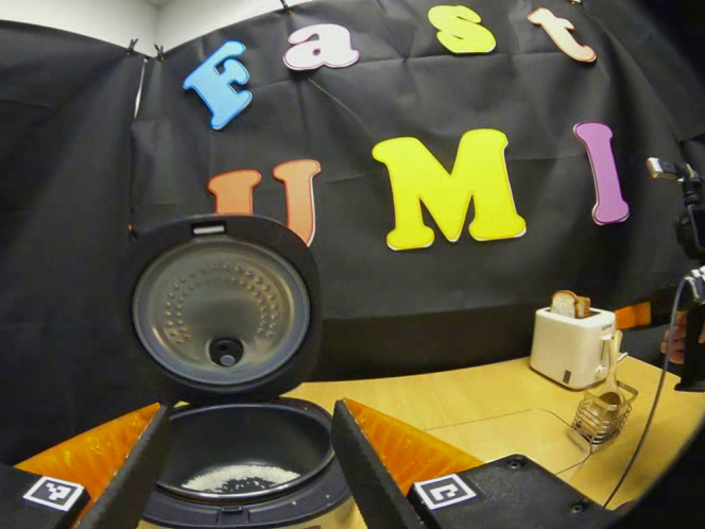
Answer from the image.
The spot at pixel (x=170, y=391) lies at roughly 32.5 centimeters from the camera.
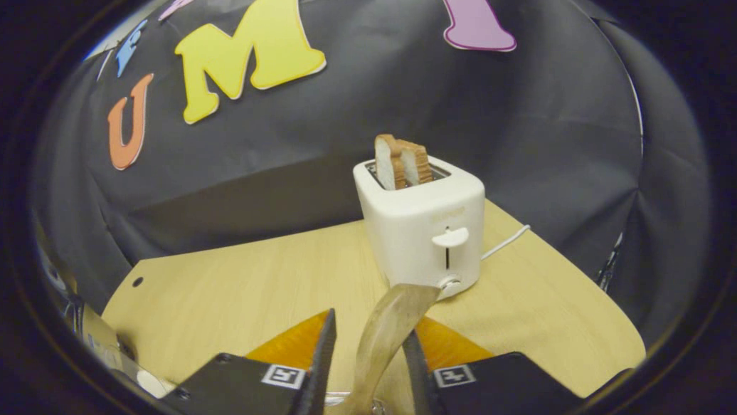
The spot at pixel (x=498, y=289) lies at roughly 26.0 centimeters from the camera.
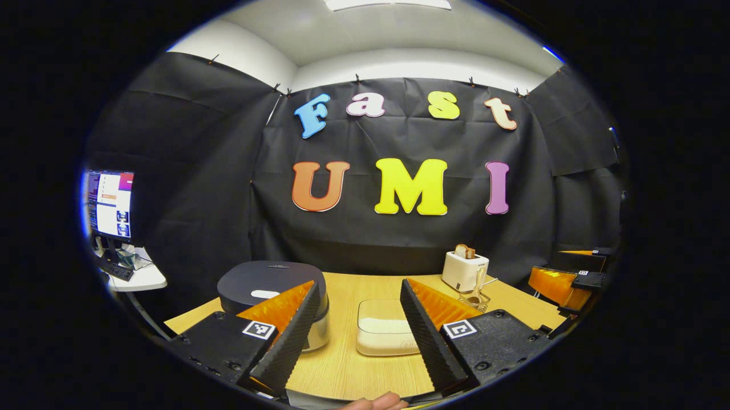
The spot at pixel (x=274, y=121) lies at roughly 97.7 centimeters from the camera.
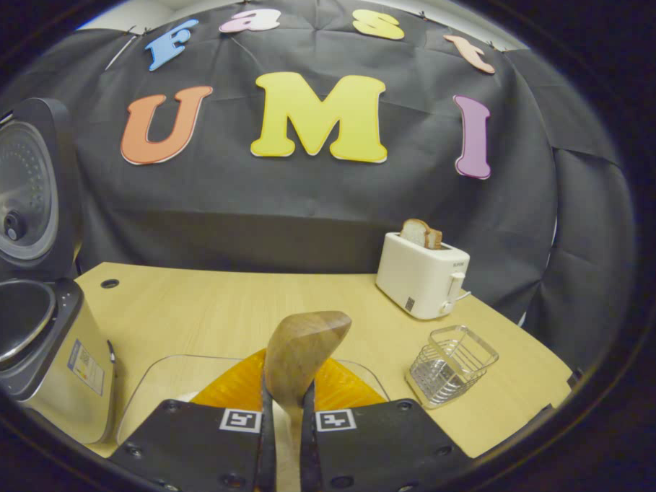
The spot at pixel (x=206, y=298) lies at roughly 44.0 centimeters from the camera.
